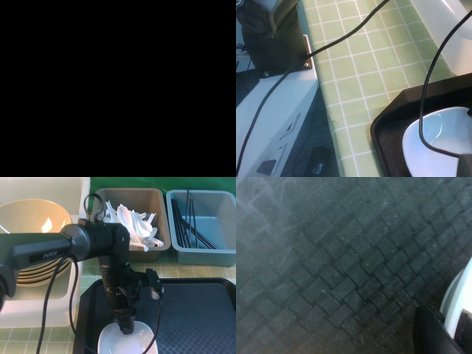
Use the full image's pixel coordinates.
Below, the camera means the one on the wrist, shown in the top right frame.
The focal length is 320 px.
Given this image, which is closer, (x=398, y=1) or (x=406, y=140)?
(x=406, y=140)

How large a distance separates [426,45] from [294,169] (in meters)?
0.77

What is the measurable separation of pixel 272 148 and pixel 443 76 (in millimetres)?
313

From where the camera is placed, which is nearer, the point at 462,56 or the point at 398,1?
the point at 462,56

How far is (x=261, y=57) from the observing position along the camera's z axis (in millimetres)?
511

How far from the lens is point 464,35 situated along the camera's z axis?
0.40m

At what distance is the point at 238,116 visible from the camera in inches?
21.74

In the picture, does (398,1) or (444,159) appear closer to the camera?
(444,159)

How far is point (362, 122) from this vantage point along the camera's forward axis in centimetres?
48.6

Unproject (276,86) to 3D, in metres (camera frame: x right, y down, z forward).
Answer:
(-0.131, -0.004, 0.552)

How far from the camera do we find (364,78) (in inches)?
20.97

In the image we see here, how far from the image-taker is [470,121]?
44.4 cm

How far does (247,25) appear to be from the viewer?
45.5cm

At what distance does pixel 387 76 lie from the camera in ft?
1.74

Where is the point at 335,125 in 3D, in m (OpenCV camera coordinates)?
(-0.028, 0.057, 0.488)

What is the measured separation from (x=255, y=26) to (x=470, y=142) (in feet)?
1.12

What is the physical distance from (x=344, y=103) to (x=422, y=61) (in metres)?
0.15
